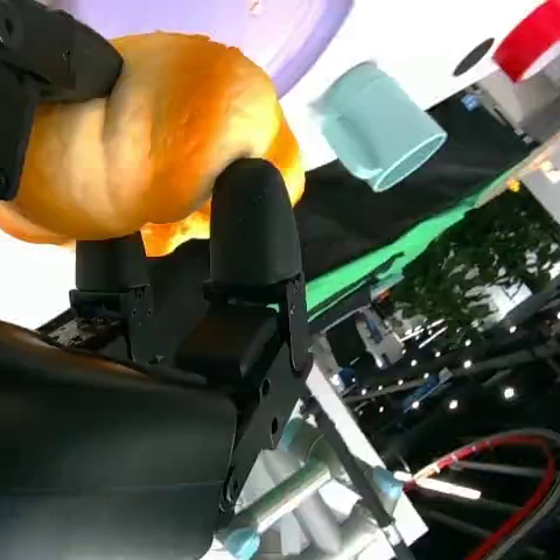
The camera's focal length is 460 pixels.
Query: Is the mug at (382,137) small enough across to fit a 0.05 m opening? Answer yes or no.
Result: No.
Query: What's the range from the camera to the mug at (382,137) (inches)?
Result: 15.2 in.
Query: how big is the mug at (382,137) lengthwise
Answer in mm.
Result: 111 mm.
